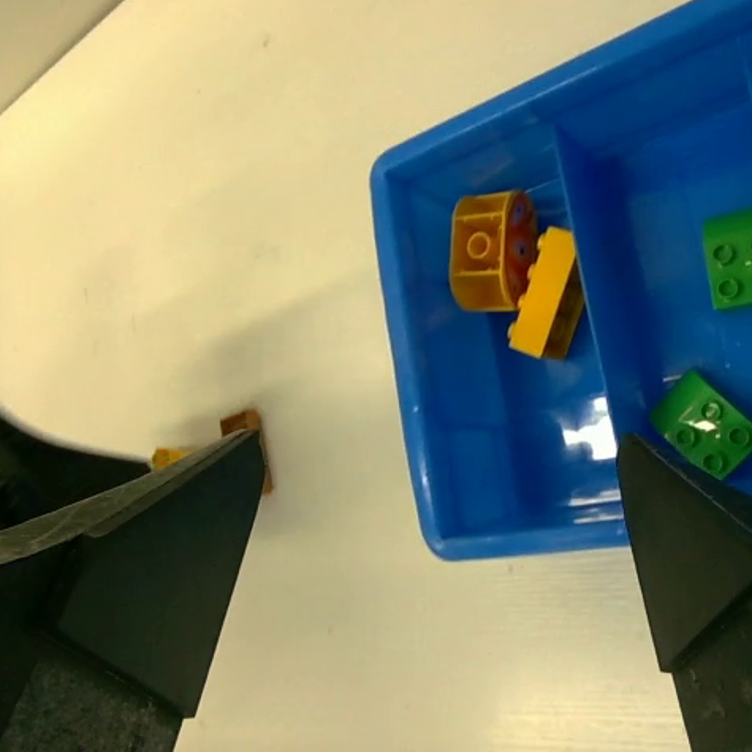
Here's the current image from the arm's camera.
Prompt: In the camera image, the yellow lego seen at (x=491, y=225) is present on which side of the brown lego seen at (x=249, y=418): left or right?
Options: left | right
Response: right

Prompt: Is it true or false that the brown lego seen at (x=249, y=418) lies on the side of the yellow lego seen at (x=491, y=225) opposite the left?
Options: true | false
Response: false

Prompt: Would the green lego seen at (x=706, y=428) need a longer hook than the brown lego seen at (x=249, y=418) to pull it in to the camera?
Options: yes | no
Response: no

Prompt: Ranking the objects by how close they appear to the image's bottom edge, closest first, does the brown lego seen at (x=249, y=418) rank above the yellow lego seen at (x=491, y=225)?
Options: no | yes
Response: yes

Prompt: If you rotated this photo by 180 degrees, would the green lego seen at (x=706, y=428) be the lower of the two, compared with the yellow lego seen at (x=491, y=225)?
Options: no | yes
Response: no

